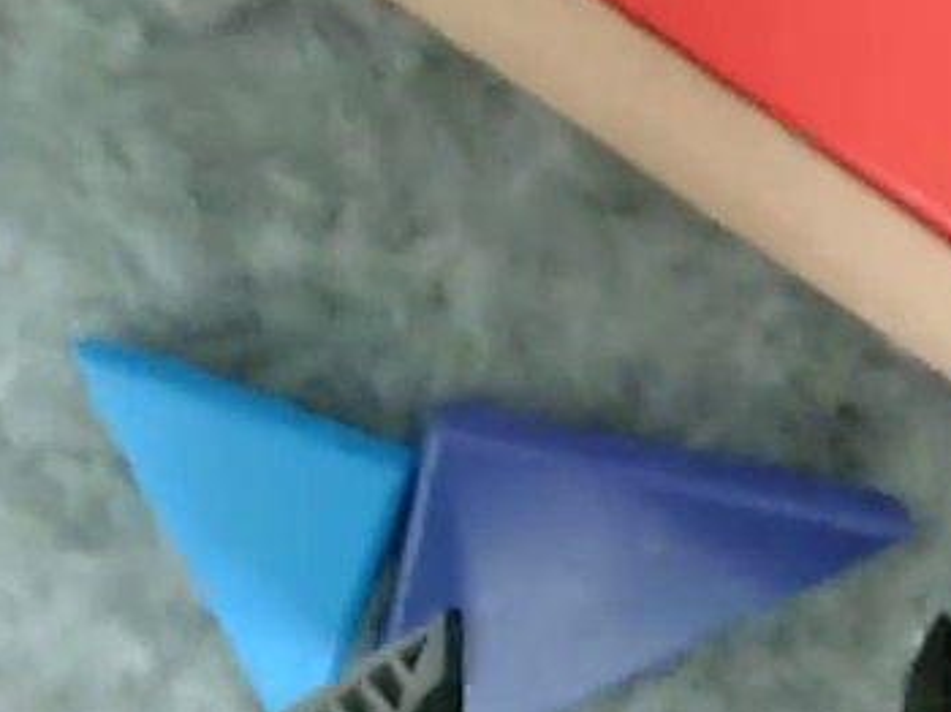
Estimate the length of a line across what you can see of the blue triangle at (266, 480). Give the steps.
Actual size ~ 2.3 cm
Endpoints: (168, 535), (353, 432)
Size in the image = sqrt((353 - 168)**2 + (535 - 432)**2) = 212 px
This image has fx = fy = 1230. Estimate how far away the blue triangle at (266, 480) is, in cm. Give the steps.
Distance from the camera = focal length * actual size / size in the image = 1230 * 2.3 / 212 = 13.3 cm
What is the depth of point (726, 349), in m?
0.129
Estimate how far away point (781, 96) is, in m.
0.109
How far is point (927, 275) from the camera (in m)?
0.115
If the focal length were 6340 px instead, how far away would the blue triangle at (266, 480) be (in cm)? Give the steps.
Distance from the camera = focal length * actual size / size in the image = 6340 * 2.3 / 212 = 68.8 cm
